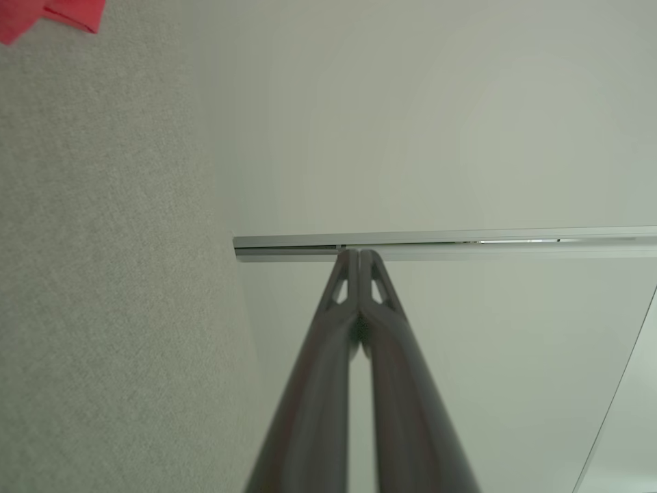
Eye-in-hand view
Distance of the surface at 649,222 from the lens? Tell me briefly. The depth is 61.6 cm.
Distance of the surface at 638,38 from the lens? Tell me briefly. The depth is 48.2 cm.
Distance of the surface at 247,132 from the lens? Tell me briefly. The depth is 65.7 cm.
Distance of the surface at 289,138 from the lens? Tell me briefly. The depth is 65.4 cm.
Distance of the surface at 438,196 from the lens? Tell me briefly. The depth is 67.2 cm.
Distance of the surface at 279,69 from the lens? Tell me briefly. The depth is 60.0 cm.
